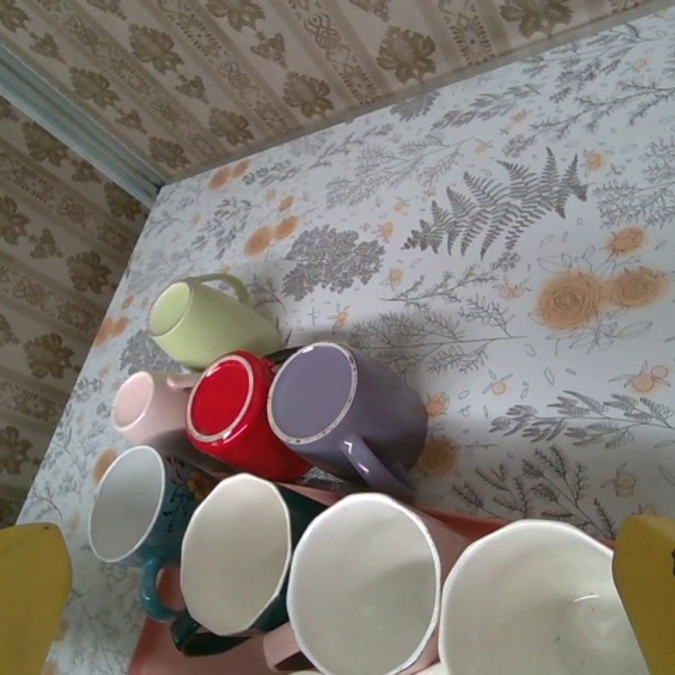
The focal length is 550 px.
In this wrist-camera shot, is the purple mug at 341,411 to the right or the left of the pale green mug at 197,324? Right.
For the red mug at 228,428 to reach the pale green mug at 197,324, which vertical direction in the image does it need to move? Up.
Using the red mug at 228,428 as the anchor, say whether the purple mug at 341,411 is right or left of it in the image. Right.
